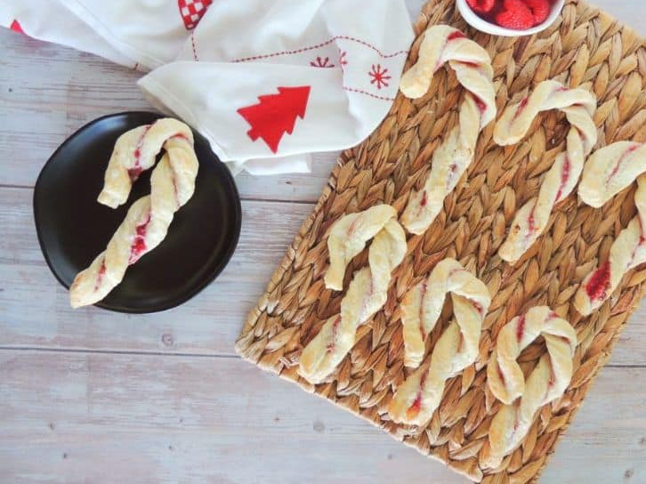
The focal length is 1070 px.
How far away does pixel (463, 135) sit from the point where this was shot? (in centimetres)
It's 87 cm away.
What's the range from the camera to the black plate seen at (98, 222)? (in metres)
Roughly 0.86 m.
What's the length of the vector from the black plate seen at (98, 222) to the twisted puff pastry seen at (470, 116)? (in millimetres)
About 316 mm.
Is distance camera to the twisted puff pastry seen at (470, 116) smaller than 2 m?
yes
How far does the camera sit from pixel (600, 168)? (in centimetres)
Looks like 87 cm.
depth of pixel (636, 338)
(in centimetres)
Approximately 93 cm.
